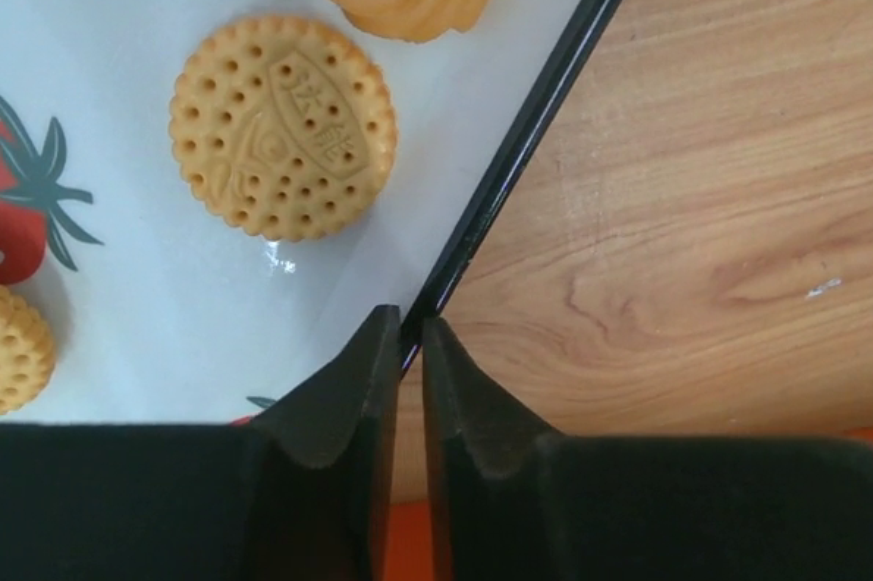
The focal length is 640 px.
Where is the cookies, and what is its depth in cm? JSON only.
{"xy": [283, 128], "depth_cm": 13.3}
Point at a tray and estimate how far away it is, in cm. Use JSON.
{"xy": [581, 25], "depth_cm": 13.1}
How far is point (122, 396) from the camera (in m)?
0.17
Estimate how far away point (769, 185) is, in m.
0.16
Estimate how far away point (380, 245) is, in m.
0.15
